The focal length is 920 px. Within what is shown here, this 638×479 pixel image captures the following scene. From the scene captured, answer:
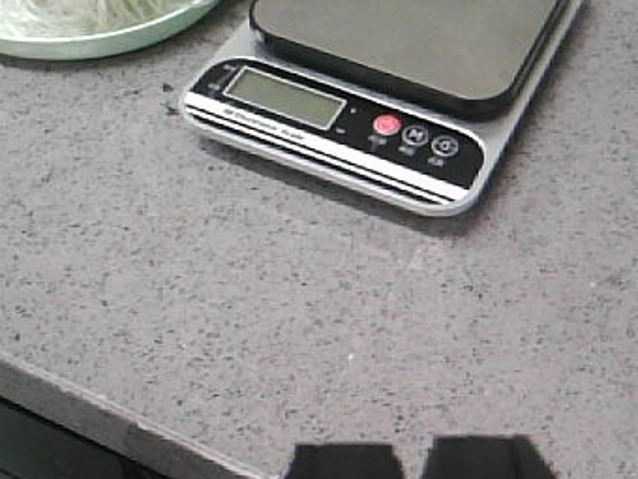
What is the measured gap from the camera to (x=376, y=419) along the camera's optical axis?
0.349 metres

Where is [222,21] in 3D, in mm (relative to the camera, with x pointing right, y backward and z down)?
(-51, -503, -116)

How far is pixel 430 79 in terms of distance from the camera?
0.421 m

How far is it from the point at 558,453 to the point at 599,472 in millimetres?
16

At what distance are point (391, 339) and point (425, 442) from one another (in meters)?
0.047

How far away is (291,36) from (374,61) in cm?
4.2

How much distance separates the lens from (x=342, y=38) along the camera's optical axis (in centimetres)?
44.0

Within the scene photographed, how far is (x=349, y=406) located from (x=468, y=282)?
0.257ft

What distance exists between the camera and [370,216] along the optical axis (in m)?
0.415

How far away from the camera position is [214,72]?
445 millimetres

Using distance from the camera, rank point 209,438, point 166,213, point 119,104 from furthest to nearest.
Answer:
point 119,104 → point 166,213 → point 209,438

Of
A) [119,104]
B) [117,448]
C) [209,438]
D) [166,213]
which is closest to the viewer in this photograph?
[209,438]

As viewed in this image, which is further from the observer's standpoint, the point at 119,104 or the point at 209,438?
the point at 119,104

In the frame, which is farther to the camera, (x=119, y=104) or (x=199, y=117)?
(x=119, y=104)

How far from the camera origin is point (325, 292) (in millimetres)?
388

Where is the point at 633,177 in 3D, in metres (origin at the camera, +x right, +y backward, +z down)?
(0.149, -0.429, -0.029)

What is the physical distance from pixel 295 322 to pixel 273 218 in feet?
0.186

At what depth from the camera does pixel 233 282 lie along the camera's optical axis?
392 mm

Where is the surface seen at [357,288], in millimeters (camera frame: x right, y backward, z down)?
(16, -389, 21)

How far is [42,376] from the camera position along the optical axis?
36.5cm

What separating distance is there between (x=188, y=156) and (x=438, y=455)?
0.349 metres

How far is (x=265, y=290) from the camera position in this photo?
1.278ft
